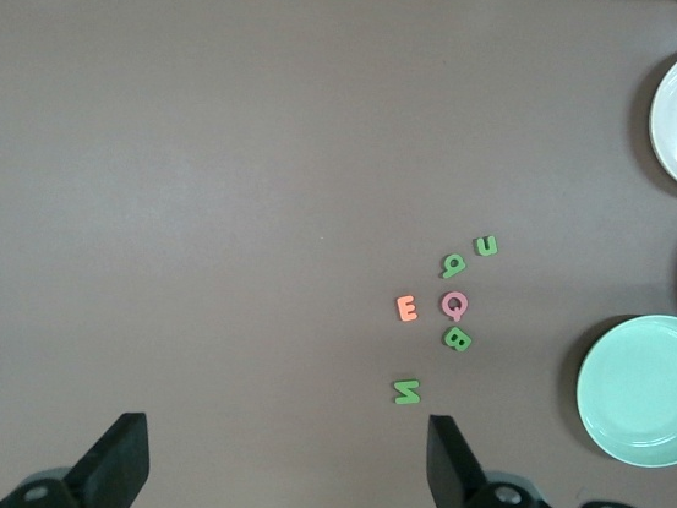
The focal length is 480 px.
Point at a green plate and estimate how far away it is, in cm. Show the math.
Position in the image: (640, 382)
Opposite edges: (640, 317), (640, 465)
Span in pixels = 465 - 317 = 148 px
True span ≈ 19.6 cm
Depth = focal length * true span / span in pixels = 480 * 19.6 / 148 = 63.6 cm
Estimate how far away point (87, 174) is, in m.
0.624
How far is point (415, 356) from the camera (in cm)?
63.2
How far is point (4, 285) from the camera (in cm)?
63.1
